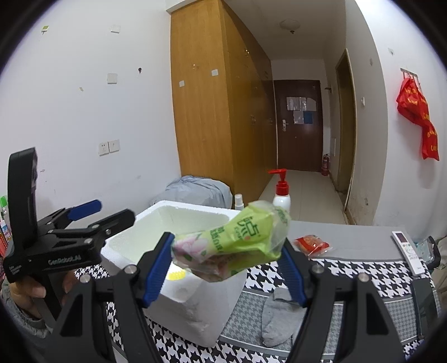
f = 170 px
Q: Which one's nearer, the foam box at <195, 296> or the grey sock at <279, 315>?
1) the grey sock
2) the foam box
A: 2)
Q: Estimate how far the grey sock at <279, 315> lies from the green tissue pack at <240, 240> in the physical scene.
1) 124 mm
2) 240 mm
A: 2)
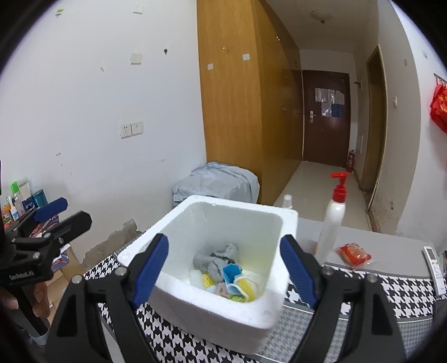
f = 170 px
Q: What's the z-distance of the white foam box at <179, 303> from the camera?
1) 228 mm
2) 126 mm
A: 2)
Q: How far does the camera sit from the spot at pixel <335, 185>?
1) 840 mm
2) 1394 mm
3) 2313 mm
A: 3)
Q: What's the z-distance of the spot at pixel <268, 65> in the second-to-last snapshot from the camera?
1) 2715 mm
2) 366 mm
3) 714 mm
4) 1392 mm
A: 1)
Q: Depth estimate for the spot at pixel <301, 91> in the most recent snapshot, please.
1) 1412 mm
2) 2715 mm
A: 2)
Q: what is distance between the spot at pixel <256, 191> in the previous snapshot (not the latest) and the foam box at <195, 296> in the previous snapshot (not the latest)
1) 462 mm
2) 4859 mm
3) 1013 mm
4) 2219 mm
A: 4)
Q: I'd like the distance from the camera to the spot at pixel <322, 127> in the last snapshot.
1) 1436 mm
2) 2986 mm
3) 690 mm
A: 2)
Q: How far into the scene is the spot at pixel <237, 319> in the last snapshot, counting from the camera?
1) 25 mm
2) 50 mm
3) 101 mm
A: 3)
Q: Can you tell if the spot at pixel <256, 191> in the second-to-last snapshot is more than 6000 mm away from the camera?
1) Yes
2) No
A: 2)
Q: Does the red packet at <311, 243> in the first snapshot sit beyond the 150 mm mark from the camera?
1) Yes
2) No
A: 1)
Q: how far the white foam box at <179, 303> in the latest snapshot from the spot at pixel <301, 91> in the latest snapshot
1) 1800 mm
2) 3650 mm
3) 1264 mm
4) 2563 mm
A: 2)
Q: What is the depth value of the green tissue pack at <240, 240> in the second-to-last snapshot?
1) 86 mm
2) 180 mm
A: 1)
